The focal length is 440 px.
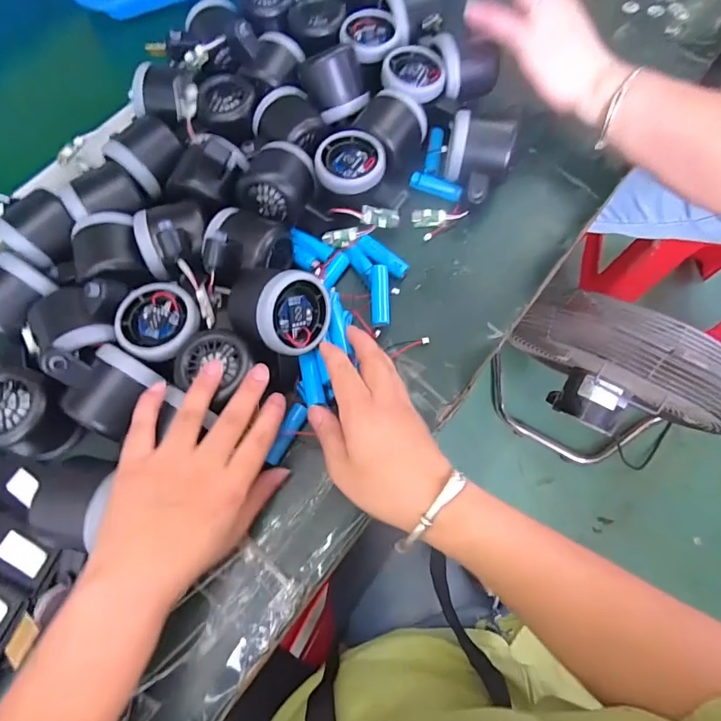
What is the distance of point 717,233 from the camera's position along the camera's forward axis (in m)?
0.663

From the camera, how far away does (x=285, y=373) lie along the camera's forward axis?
336mm

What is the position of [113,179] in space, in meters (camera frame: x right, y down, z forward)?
(-0.205, -0.150, 0.368)

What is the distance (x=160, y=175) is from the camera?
0.386 metres

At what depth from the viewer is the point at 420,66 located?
408 mm

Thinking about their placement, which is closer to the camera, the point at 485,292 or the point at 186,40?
the point at 485,292

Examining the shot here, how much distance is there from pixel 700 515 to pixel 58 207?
129.8cm

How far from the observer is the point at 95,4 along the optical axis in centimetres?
48.6

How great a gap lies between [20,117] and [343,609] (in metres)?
0.868

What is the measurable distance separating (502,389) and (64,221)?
3.217 feet

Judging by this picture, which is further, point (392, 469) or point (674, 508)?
point (674, 508)

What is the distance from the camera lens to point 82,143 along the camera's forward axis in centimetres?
39.9

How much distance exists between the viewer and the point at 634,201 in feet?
2.276

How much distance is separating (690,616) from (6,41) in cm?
97.8

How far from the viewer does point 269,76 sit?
1.344 feet

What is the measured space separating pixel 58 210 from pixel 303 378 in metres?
0.242

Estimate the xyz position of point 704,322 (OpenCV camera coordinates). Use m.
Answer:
(0.929, -0.103, 1.200)

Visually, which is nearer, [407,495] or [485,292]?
[407,495]

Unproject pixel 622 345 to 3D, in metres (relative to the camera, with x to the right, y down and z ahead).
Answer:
(0.400, -0.023, 0.678)

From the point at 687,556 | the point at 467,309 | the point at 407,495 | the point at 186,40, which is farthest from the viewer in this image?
the point at 687,556

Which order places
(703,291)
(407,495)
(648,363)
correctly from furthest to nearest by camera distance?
1. (703,291)
2. (648,363)
3. (407,495)

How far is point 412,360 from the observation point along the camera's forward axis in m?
0.366

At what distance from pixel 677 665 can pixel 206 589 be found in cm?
27.8
